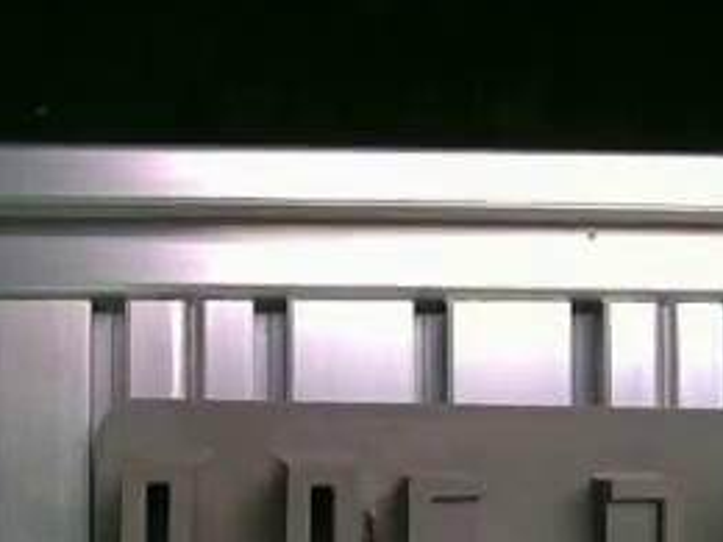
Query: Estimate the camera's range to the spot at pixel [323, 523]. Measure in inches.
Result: 9.7 in.
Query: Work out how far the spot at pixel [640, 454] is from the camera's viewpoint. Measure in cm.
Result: 26.9 cm.
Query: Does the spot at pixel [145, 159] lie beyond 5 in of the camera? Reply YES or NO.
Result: YES.
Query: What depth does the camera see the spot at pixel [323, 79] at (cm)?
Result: 110.8 cm.
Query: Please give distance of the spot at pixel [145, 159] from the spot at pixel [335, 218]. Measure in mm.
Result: 48 mm.
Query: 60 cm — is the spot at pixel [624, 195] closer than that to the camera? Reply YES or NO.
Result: YES.
